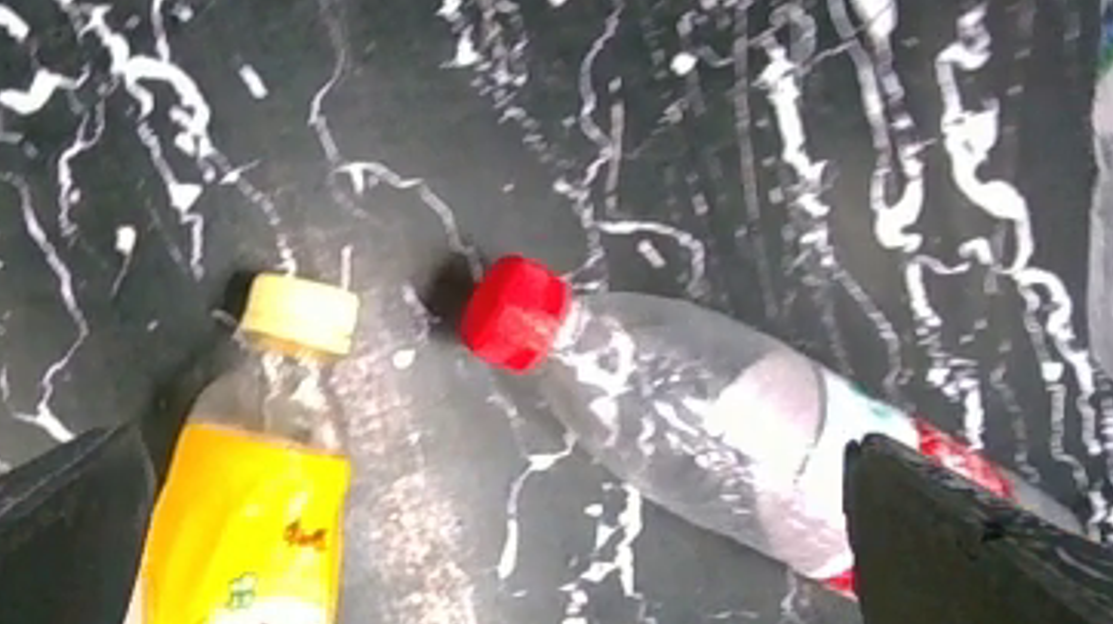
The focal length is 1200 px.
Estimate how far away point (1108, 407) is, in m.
0.470
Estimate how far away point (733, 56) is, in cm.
40.9
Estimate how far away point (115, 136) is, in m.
0.345
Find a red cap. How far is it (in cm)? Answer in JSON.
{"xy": [514, 312], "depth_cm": 35.0}
